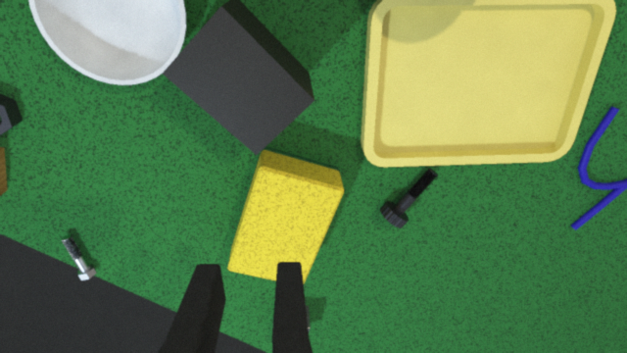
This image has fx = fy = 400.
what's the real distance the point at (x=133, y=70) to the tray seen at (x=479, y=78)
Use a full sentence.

The distance separating the point at (x=133, y=70) and the tray seen at (x=479, y=78) is roughly 23.9 cm.

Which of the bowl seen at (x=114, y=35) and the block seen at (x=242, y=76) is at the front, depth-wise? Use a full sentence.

In the depth comparison of the bowl seen at (x=114, y=35) and the block seen at (x=242, y=76), the closer one is the block.

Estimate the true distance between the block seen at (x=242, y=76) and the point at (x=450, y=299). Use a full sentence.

The vector from the block seen at (x=242, y=76) to the point at (x=450, y=299) has a length of 30.7 cm.

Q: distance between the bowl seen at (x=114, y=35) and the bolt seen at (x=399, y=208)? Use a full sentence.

The vector from the bowl seen at (x=114, y=35) to the bolt seen at (x=399, y=208) has a length of 23.9 cm.

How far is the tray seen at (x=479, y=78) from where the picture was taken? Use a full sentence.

The tray seen at (x=479, y=78) sits 28.8 cm from the camera.

